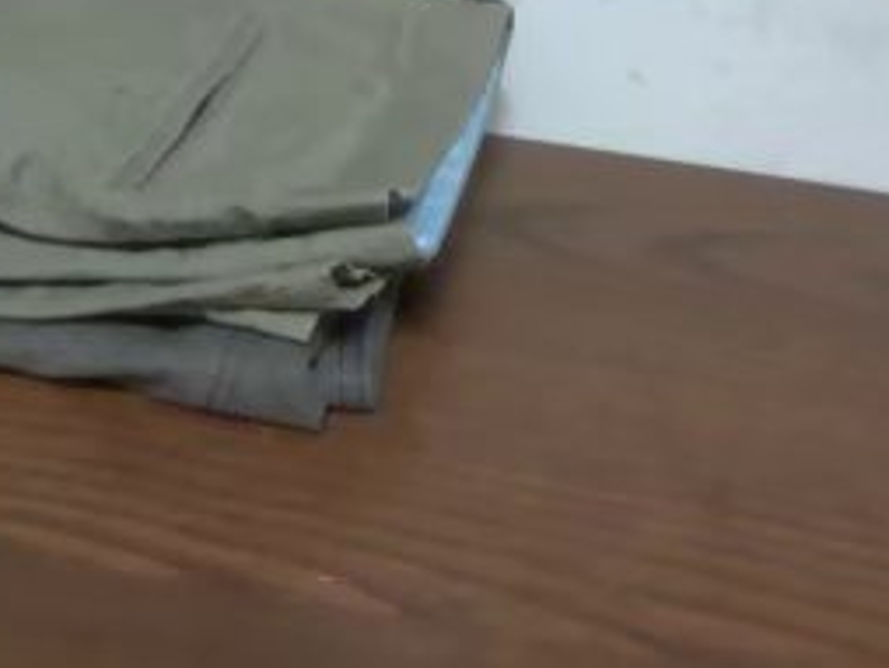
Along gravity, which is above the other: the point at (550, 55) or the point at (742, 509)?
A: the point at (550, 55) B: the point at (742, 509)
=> A
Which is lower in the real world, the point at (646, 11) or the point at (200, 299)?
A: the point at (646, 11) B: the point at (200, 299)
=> B
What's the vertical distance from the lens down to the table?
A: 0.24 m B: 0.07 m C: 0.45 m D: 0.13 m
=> A
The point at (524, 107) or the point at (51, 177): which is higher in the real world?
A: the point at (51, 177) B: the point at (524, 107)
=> A
